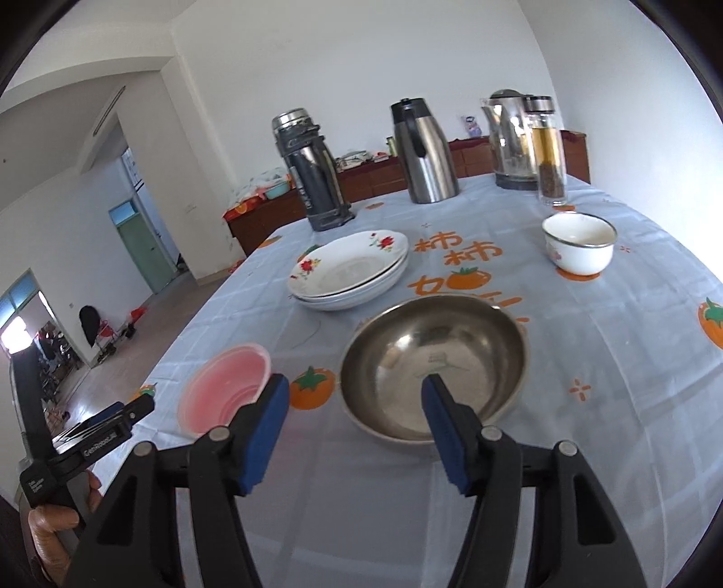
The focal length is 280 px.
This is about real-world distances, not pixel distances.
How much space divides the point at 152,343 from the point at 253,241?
191.1 cm

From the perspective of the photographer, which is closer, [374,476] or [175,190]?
[374,476]

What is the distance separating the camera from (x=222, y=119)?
234.3 cm

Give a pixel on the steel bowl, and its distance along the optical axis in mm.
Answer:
(434, 362), 197 mm

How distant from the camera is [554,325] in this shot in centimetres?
21.1

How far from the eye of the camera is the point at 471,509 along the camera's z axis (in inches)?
4.98

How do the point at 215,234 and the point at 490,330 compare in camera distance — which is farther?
the point at 215,234

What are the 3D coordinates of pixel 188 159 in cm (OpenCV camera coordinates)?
(-208.5, -189.0, 266.6)

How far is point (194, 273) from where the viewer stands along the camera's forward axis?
12.584ft

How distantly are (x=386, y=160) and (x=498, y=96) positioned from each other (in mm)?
1795

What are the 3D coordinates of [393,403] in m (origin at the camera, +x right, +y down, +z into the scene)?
(0.027, 0.063, 0.180)

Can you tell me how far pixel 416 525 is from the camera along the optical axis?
0.131 m

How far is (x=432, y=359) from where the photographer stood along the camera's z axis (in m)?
0.199

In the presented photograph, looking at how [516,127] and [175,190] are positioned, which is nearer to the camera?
[516,127]

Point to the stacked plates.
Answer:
(350,276)

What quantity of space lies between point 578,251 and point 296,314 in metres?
0.373

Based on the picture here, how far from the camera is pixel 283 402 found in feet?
0.346

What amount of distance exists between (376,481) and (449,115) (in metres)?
2.744

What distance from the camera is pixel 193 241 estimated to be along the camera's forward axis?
344.5 cm
